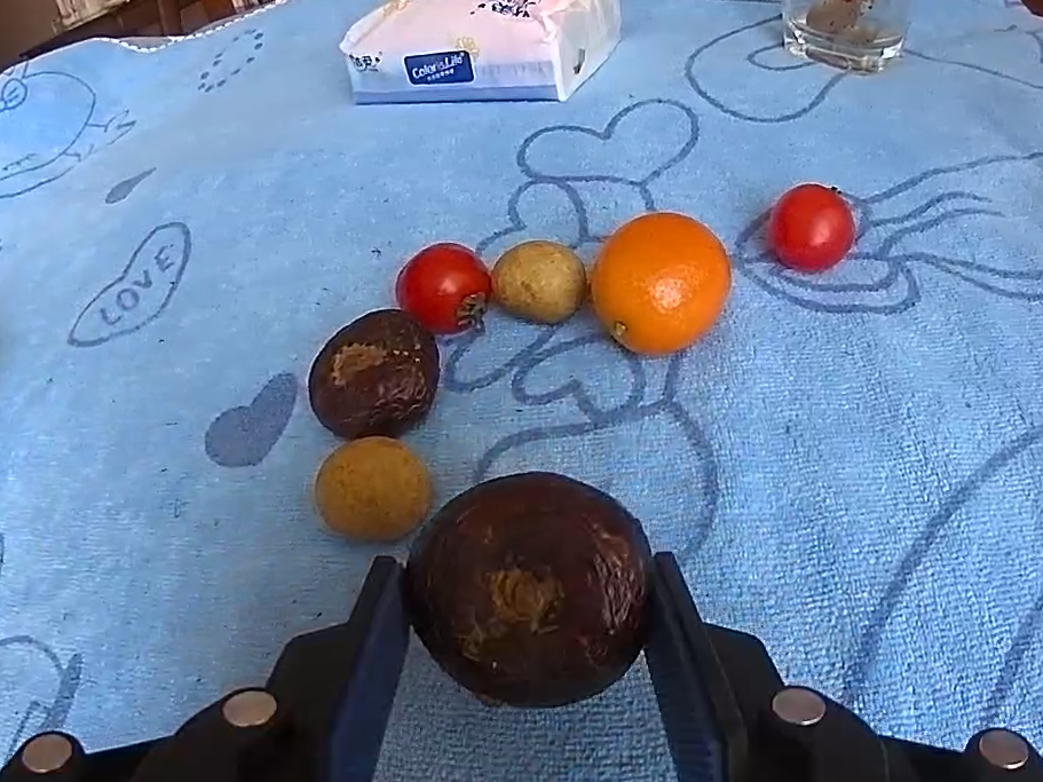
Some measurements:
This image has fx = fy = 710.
(1) How wide is the wrinkled dark-brown fruit at (527, 576) from the gripper's point of view? Answer in a sentence.
Solution: The physical width of the wrinkled dark-brown fruit at (527, 576) comes out to 3.9 centimeters.
(2) Which is farther out, the wrinkled dark-brown fruit at (527, 576) or the brown-yellow round fruit at (373, 488)? Answer in a sentence.
Solution: As for the wrinkled dark-brown fruit at (527, 576) and the brown-yellow round fruit at (373, 488), the farther away is the brown-yellow round fruit.
